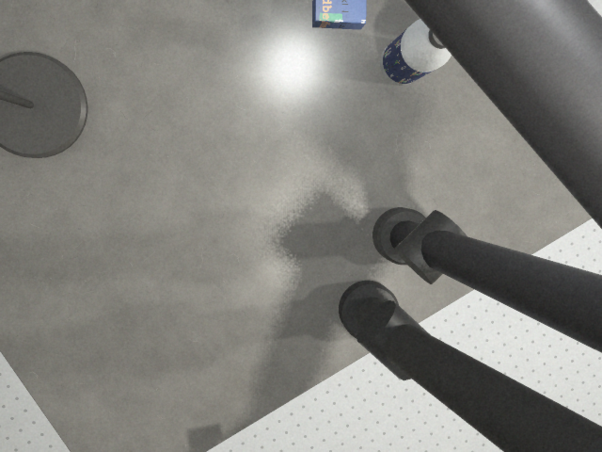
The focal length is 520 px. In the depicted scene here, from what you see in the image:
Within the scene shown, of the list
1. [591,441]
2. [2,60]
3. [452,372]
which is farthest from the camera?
[2,60]

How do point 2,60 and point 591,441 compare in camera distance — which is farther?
point 2,60

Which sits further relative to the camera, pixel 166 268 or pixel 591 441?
pixel 166 268

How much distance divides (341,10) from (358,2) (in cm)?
2.6

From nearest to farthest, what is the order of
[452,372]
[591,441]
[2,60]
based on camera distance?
[591,441] → [452,372] → [2,60]

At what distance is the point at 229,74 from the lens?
2.331 feet

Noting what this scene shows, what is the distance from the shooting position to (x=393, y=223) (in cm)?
72.1

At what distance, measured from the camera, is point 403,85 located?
29.01 inches

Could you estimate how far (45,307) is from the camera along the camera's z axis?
2.337 feet

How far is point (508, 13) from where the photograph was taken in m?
0.183

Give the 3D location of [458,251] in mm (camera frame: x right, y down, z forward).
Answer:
(154, 25, 505)

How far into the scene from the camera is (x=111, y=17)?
0.686m

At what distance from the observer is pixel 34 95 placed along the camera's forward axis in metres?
0.668

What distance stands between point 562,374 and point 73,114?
1.492 metres

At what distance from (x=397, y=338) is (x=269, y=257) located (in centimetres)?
24.8

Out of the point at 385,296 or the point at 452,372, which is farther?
the point at 385,296

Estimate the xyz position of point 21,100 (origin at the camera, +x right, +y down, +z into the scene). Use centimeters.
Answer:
(-34.2, -15.3, 63.1)

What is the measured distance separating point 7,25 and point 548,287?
0.706 metres

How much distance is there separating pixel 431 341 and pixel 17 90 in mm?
591

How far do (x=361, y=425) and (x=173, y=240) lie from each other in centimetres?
99.6

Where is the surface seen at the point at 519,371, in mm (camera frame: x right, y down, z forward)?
(642, 427, 1517)

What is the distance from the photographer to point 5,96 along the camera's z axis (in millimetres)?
591

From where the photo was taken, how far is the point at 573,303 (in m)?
0.329
